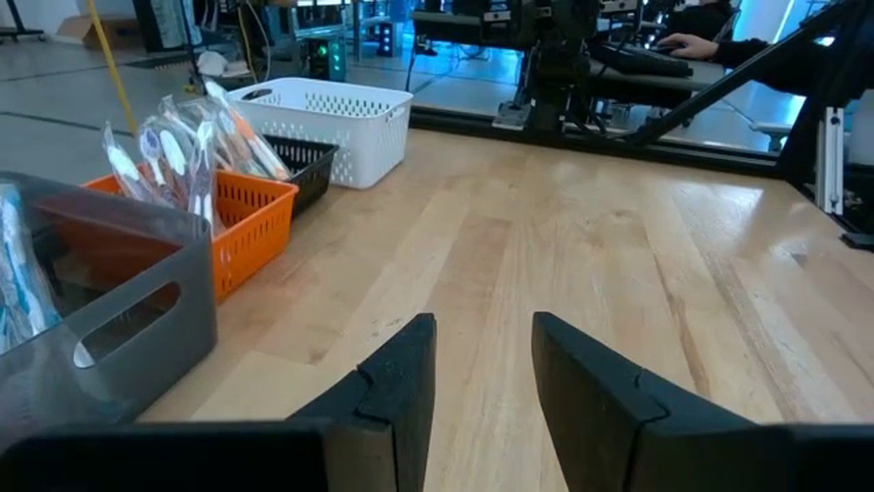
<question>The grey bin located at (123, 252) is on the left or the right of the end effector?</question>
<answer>left</answer>
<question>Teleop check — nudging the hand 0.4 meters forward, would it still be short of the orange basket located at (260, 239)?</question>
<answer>no</answer>
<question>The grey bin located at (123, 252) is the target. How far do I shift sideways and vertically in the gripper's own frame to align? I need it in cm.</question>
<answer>left 22.6 centimeters / down 4.7 centimeters</answer>
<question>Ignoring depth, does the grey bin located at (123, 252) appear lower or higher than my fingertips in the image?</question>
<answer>higher</answer>
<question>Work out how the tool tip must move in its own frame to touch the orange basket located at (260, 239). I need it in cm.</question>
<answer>left 15.0 centimeters / down 5.3 centimeters / forward 22.6 centimeters</answer>
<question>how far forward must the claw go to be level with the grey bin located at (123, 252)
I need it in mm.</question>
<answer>181 millimeters</answer>
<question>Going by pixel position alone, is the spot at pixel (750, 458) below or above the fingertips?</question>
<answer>below</answer>
